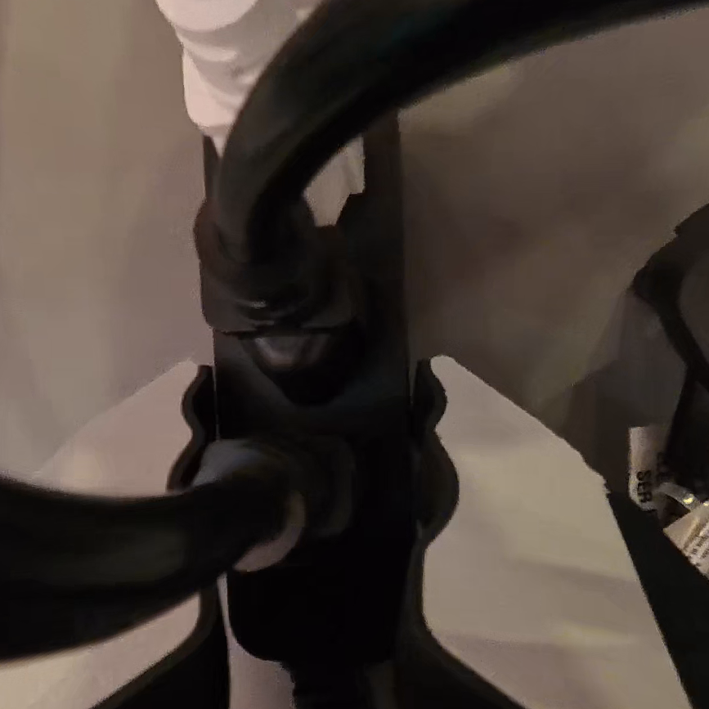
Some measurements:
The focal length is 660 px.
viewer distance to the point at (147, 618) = 5.0 centimeters.
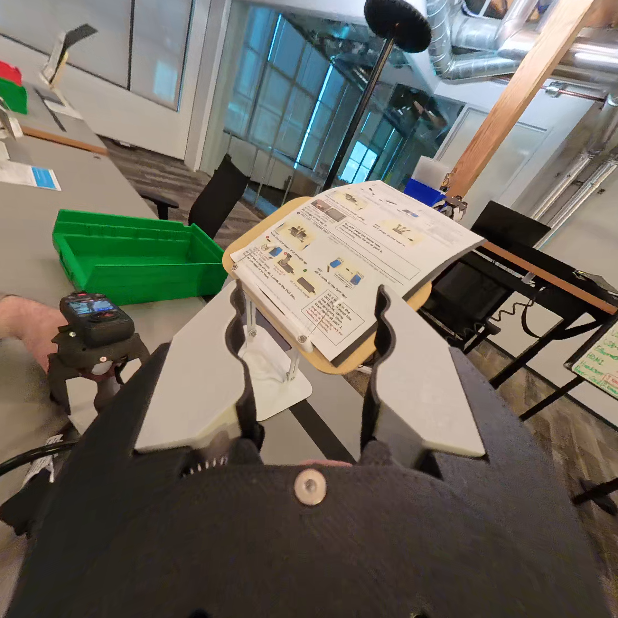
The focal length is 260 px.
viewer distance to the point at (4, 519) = 22.3 centimeters.
